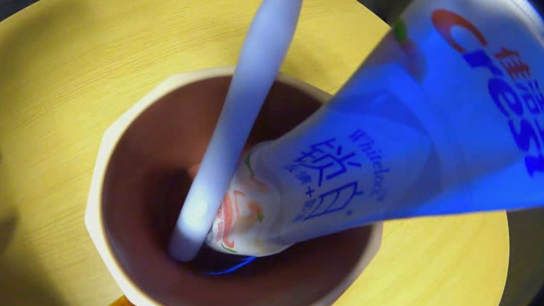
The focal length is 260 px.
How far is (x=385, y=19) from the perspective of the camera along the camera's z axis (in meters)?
0.318

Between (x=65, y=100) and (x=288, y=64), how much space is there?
0.769 ft

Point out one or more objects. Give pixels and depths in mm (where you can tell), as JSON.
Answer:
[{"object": "toothbrush", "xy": [252, 78], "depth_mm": 70}, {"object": "cup", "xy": [142, 180]}]

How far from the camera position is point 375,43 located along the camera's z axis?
0.982ft

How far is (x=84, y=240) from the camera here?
0.147 metres

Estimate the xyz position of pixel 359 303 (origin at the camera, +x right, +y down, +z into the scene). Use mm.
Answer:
(88, 143, 175)

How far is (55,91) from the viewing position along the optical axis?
0.185m

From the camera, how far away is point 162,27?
0.243 m

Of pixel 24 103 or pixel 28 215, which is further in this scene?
pixel 24 103

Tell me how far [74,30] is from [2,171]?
22.8 centimetres

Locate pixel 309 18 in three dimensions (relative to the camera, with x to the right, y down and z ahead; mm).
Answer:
(62, -199, 292)

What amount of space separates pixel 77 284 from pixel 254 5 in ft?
1.326

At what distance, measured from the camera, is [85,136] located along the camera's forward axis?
6.99 inches

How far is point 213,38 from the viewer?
0.247 metres

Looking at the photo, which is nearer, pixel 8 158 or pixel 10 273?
pixel 10 273

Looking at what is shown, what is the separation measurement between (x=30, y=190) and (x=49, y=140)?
0.191 ft

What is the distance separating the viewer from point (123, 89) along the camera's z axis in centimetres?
20.3

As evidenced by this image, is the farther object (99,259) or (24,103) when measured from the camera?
(24,103)
